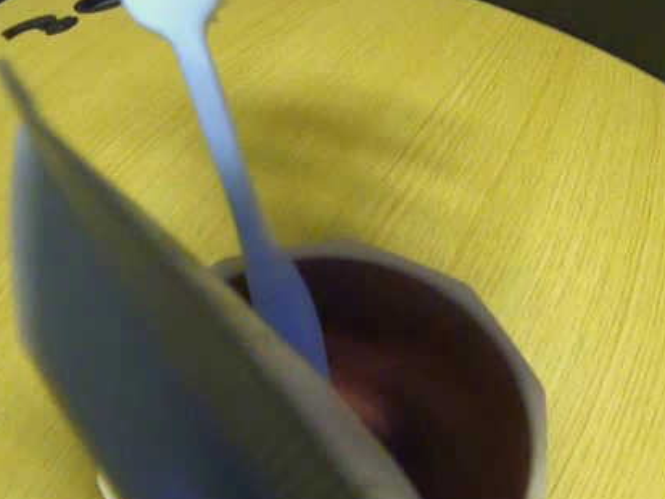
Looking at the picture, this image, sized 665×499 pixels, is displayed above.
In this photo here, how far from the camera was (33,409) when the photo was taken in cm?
17.9

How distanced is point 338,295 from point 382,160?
166 mm

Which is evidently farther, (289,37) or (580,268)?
(289,37)

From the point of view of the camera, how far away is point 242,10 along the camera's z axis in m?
0.342

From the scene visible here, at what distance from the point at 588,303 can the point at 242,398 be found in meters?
0.191

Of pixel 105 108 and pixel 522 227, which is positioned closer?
pixel 522 227

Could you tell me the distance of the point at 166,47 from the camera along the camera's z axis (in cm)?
31.3

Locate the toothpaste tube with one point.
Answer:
(229, 486)

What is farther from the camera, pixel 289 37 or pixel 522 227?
pixel 289 37

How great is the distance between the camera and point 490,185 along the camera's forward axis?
254 mm

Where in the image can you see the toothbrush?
[210, 121]

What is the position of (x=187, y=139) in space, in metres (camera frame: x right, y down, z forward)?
(-0.073, -0.069, 0.263)

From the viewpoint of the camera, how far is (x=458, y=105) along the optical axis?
28.7 cm

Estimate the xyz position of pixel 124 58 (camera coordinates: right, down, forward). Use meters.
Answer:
(-0.130, -0.153, 0.308)

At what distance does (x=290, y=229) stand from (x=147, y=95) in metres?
0.140

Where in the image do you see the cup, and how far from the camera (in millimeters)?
(483, 404), 93 millimeters

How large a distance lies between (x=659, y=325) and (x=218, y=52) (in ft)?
0.999

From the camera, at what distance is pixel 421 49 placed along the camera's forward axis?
31.9cm

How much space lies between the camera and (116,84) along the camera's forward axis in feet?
0.957

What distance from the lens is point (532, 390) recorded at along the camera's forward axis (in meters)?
0.082
